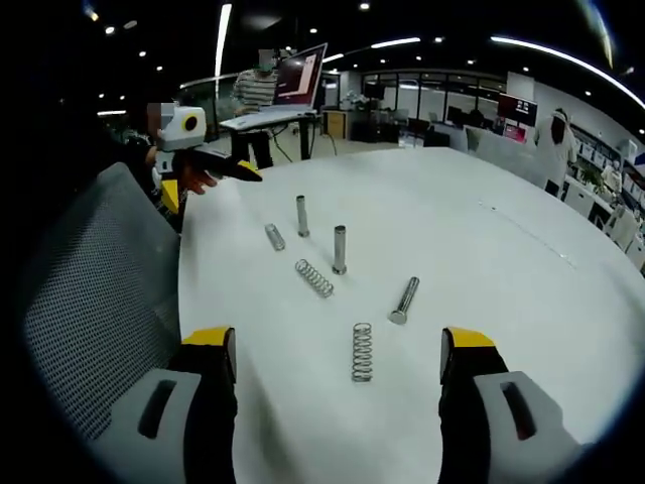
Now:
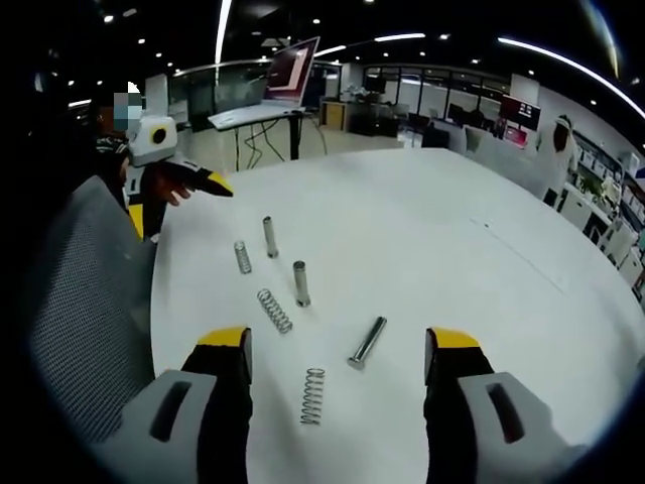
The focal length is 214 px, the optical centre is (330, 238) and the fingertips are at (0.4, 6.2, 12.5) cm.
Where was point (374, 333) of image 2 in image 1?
[410, 290]
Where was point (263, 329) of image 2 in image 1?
[302, 296]
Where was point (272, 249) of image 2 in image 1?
[303, 229]
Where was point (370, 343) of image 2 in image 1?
[409, 297]
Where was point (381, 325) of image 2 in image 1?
[415, 283]
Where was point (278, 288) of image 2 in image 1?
[314, 260]
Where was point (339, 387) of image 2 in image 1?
[385, 341]
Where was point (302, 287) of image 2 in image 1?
[340, 254]
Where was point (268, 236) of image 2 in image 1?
[300, 215]
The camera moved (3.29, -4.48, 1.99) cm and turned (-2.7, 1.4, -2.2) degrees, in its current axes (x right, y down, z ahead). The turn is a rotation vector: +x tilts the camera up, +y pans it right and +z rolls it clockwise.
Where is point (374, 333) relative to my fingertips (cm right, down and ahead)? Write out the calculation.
Same point in image 1: (410, 290)
Lens distortion: too large to triangulate
Depth ≈ 18.9 cm
Right of the camera ≈ 4.2 cm
Down from the camera ≈ 9.2 cm
From the fingertips = (right, down, depth) − fingertips = (4.2, 9.2, 18.9) − (0.4, 6.2, 12.5) = (3.8, 3.0, 6.4) cm
If I closed now, would that point be between the fingertips? no
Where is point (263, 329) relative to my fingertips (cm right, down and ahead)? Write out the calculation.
Same point in image 1: (302, 296)
Lens distortion: too large to triangulate
Depth ≈ 19.6 cm
Right of the camera ≈ -6.8 cm
Down from the camera ≈ 9.2 cm
From the fingertips = (right, down, depth) − fingertips = (-6.8, 9.2, 19.6) − (0.4, 6.2, 12.5) = (-7.2, 3.0, 7.1) cm
If I closed now, would that point be between the fingertips? no
